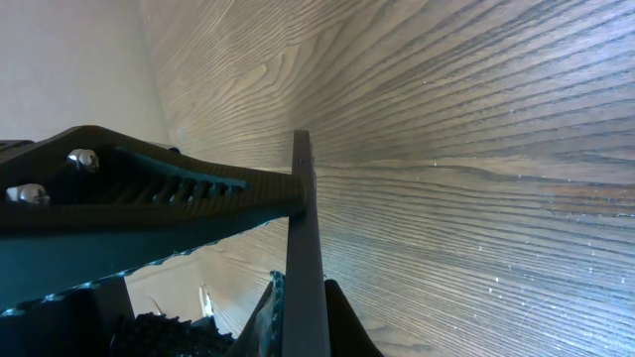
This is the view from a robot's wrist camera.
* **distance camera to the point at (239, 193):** 83 mm
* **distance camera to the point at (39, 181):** 73 mm
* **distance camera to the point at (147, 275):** 745 mm
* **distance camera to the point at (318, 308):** 65 mm
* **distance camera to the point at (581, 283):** 180 mm
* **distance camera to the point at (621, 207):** 159 mm
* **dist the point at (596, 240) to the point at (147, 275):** 812 mm
